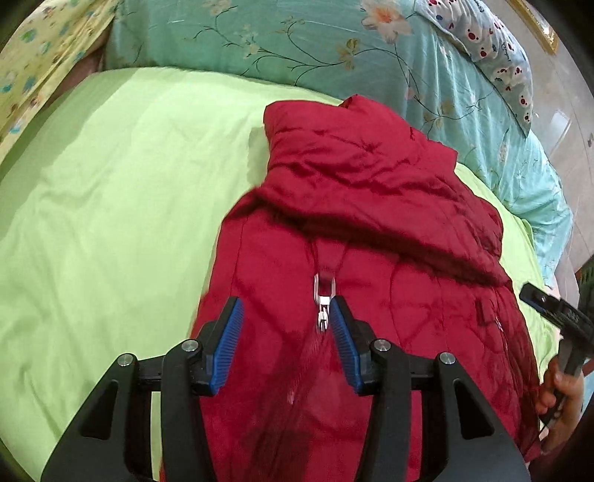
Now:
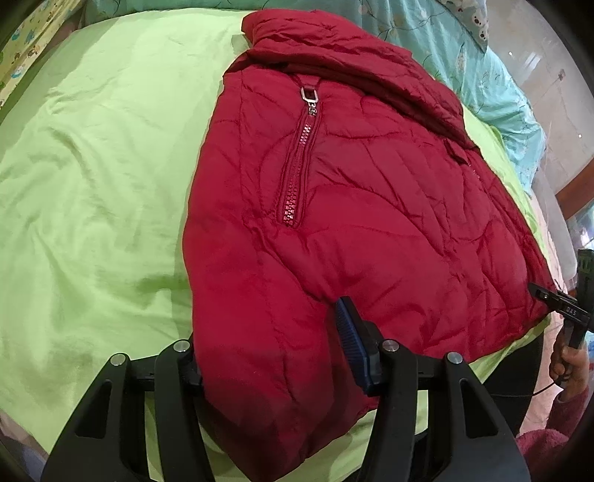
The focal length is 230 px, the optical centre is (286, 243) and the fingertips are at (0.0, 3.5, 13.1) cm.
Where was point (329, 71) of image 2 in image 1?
[360, 234]
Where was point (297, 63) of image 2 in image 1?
[319, 222]
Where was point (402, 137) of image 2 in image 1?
[429, 326]
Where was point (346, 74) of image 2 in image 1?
[381, 237]
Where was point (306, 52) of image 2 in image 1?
[333, 210]
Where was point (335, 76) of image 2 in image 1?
[367, 238]
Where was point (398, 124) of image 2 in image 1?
[429, 308]
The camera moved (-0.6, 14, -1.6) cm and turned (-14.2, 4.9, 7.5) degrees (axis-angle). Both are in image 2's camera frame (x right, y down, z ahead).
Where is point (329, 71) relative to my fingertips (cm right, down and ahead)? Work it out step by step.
Same point in image 1: (360, 234)
Lens distortion: too large to triangulate
Depth by eye ≈ 21.3 cm
Right of the camera ≈ 5.1 cm
Down from the camera ≈ -20.4 cm
Offset = (right, down, depth) - fingertips = (5.1, -20.4, 21.3) - (0.0, 3.5, 13.1) = (5.1, -23.9, 8.2) cm
Is that point where the fingertips would close? no
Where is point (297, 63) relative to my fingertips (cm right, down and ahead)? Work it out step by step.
Same point in image 1: (319, 222)
Lens distortion: too large to triangulate
Depth by eye ≈ 20.7 cm
Right of the camera ≈ 1.3 cm
Down from the camera ≈ -21.0 cm
Offset = (right, down, depth) - fingertips = (1.3, -21.0, 20.7) - (0.0, 3.5, 13.1) = (1.3, -24.5, 7.6) cm
Is that point where the fingertips would close? no
